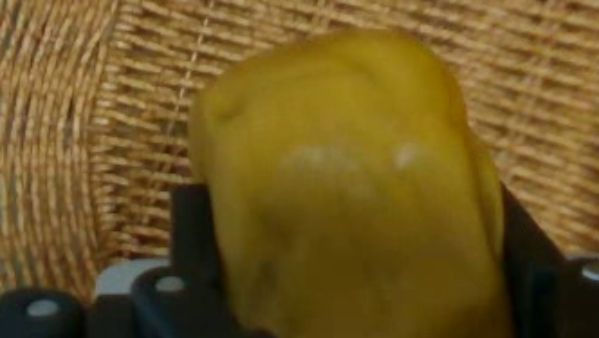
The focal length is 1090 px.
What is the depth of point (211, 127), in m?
0.18
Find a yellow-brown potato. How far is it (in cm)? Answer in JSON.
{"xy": [338, 156], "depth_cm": 16.7}
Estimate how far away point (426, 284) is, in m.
0.16
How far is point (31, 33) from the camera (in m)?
0.32
